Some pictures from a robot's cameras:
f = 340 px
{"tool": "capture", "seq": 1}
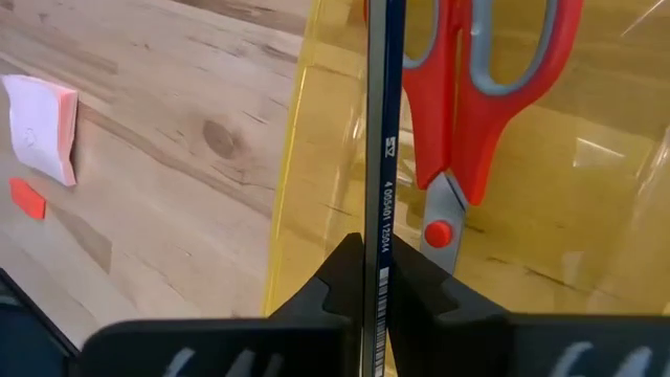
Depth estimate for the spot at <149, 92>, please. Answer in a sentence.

Relative to the camera, the spot at <149, 92> sits at a depth of 0.22 m.

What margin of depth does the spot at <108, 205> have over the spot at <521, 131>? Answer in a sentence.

Along the viewing axis, the spot at <108, 205> lies beyond the spot at <521, 131> by 0.13 m.

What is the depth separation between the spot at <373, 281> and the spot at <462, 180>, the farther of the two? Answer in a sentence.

Along the optical axis, the spot at <462, 180> is offset behind the spot at <373, 281> by 0.03 m.

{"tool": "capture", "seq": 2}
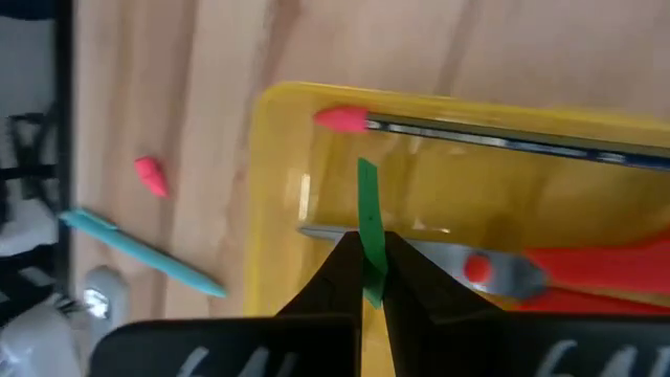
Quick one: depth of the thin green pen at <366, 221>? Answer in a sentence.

The z-distance from the camera to the thin green pen at <366, 221> is 0.10 m.

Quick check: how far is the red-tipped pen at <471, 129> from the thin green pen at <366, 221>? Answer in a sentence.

Between the red-tipped pen at <471, 129> and the thin green pen at <366, 221>, the distance is 0.06 m.

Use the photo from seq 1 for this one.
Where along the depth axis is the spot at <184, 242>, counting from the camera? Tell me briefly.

The spot at <184, 242> is at a depth of 0.22 m.

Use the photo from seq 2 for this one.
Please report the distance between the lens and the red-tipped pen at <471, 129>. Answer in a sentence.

The distance from the camera to the red-tipped pen at <471, 129> comes out to 0.13 m.

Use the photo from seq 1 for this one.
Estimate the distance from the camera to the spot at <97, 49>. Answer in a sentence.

The range from the camera to the spot at <97, 49> is 0.24 m.

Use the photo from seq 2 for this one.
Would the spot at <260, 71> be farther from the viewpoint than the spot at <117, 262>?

No.

